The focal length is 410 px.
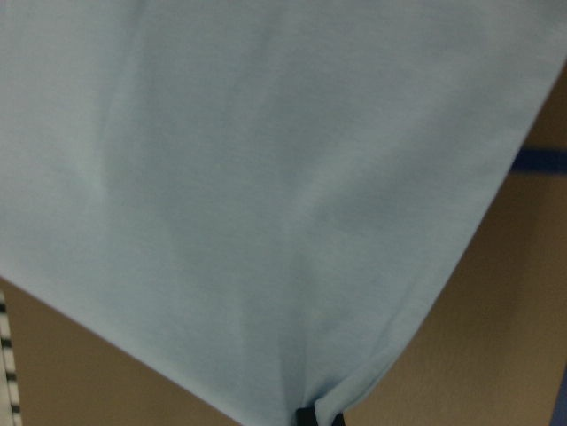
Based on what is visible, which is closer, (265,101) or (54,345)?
(265,101)

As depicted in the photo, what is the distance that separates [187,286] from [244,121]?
7.8 centimetres

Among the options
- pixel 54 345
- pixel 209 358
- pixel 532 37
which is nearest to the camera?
pixel 532 37

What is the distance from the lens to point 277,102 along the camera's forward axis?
16.9cm

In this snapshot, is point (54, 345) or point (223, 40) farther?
point (54, 345)

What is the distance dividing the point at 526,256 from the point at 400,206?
62mm

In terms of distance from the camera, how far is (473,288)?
0.184m

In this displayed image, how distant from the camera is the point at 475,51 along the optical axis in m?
0.157

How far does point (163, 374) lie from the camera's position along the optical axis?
194 millimetres

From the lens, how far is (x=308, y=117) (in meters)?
0.169

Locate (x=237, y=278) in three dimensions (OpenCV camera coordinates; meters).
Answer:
(-0.021, 0.029, 0.181)

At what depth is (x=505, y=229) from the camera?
0.176 m

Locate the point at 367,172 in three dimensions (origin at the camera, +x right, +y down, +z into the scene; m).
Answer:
(0.034, -0.016, 0.167)

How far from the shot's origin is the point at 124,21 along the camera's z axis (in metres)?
0.166

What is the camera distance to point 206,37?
6.53 inches

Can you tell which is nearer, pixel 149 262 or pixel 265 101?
pixel 265 101

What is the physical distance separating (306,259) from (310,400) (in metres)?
0.056

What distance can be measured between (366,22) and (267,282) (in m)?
0.113

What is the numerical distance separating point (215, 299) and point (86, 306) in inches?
2.61

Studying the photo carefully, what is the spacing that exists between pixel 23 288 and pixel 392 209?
178 millimetres

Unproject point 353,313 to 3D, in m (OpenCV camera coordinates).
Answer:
(0.029, 0.042, 0.170)

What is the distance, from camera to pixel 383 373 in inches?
6.53

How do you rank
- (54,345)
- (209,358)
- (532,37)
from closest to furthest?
(532,37) < (209,358) < (54,345)
